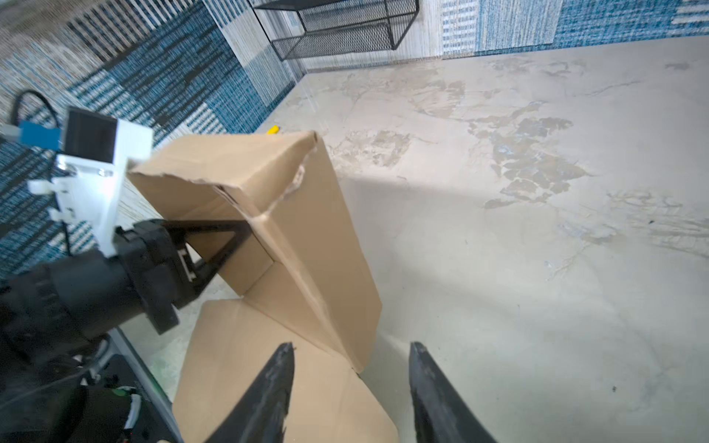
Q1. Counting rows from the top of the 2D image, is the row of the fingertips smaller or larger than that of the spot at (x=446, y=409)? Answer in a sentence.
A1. The row number is smaller for the fingertips.

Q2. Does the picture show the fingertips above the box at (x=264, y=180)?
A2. No.

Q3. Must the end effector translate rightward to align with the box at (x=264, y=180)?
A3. No

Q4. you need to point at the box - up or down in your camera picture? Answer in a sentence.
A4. In the gripper's camera frame, the direction toward the box is up.

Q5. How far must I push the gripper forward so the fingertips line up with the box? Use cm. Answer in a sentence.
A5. The axial distance from the jaws to the box is 4.0 centimetres.

